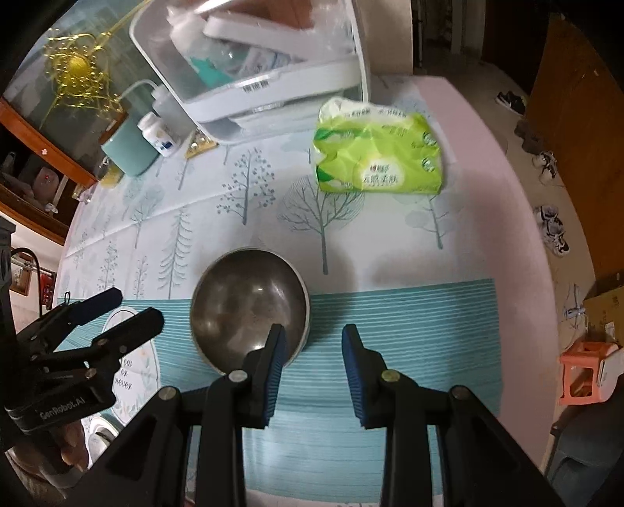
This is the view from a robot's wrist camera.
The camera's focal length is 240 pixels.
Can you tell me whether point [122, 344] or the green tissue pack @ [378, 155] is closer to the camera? point [122, 344]
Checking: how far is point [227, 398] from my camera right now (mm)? 65 mm
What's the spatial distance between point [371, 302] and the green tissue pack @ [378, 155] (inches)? 5.5 in
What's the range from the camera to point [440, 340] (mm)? 187 mm
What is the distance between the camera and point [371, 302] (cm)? 21.3 cm
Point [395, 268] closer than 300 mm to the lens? yes
